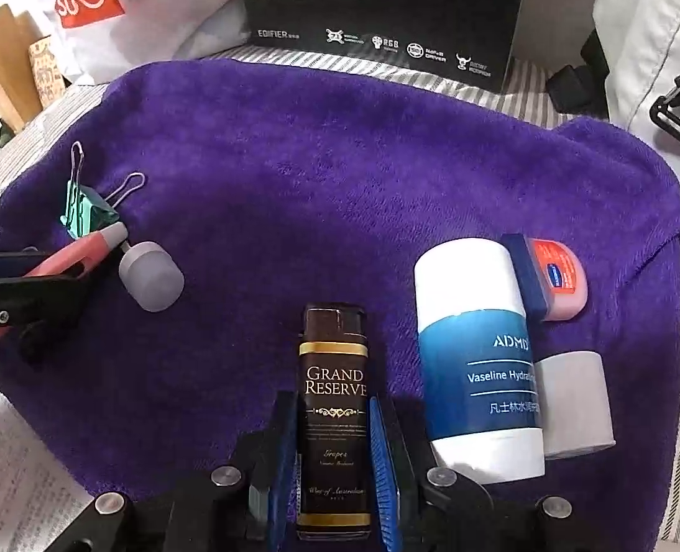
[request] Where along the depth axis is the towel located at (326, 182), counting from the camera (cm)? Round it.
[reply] 18
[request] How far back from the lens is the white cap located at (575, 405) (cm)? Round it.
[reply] 9
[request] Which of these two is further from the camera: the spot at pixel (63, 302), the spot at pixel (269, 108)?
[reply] spot at pixel (269, 108)
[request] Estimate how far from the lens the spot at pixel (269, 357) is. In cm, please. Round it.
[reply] 14
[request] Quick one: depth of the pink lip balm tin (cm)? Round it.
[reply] 13
